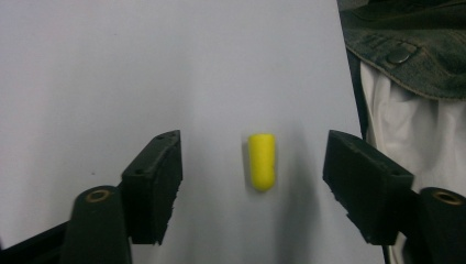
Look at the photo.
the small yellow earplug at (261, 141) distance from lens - 11 centimeters.
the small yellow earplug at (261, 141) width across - 1 centimeter.
